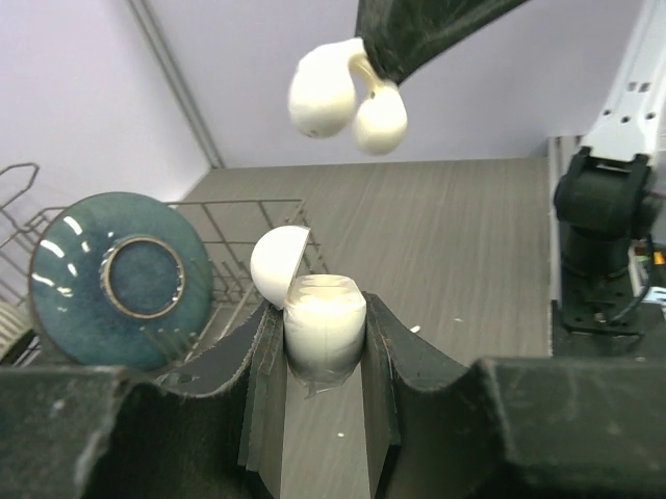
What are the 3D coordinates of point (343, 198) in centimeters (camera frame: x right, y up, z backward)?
(1.8, 9.5, -72.8)

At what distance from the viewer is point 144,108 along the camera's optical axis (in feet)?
2.696

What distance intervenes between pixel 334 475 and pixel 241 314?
25.6cm

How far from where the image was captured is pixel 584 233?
0.433 metres

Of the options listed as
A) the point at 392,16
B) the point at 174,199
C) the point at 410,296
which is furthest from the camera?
the point at 174,199

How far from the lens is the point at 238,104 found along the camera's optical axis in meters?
0.867

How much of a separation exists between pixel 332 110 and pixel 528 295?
0.463m

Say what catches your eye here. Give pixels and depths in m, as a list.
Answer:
- small white charging case (324, 325): 0.109 m
- tiny white plastic earbud (342, 96): 0.083 m

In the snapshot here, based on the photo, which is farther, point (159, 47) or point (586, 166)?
point (159, 47)

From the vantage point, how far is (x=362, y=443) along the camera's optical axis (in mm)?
395

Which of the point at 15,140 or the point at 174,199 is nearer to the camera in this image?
the point at 15,140

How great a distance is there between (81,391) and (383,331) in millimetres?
77

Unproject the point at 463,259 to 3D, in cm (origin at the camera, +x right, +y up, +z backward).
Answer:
(17.3, -1.0, -54.6)

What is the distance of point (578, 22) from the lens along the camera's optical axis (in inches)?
22.66

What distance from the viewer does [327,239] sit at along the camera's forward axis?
0.648 m

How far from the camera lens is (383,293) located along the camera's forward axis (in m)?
0.536

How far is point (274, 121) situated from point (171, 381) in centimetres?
85.4

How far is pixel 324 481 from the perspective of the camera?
0.377m
